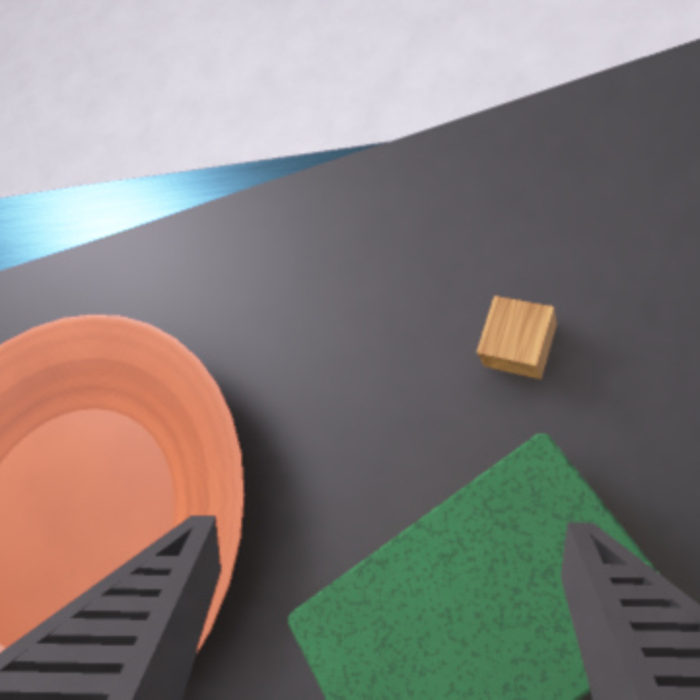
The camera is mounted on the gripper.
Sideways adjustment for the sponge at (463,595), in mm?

23 millimetres to the right

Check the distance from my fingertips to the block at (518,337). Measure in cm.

about 15.7 centimetres

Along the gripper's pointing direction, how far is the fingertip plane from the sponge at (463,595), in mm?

about 72 millimetres

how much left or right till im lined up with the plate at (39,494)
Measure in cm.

16.6 centimetres to the left

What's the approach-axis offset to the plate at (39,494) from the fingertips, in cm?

about 16.7 centimetres

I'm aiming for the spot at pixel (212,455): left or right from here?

left

